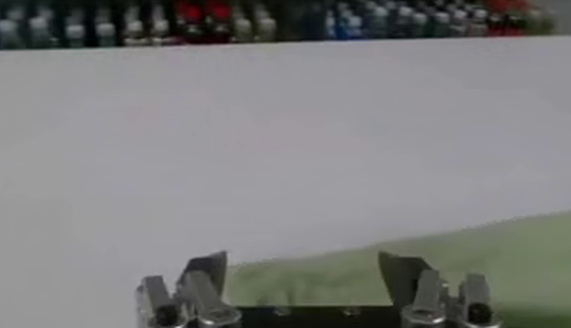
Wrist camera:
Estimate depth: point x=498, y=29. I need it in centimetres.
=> It's 152.8 centimetres away.
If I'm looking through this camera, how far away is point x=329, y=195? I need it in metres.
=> Approximately 0.359 metres.
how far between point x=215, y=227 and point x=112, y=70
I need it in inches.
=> 10.3 inches or so.
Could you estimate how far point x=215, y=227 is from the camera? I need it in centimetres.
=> It's roughly 32.2 centimetres from the lens.
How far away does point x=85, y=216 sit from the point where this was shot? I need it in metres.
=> 0.318 metres.
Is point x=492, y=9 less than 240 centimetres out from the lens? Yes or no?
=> Yes
